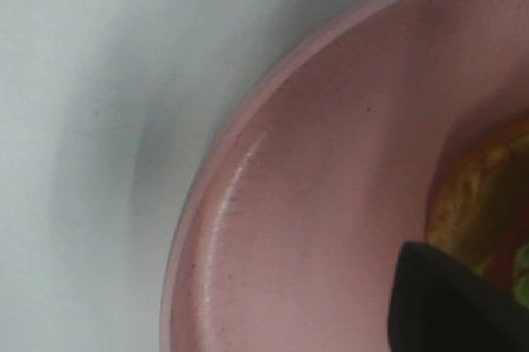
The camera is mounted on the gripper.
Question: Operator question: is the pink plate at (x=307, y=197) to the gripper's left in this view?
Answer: No

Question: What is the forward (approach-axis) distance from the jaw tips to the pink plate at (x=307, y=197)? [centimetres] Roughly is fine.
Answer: The pink plate at (x=307, y=197): 9 centimetres.

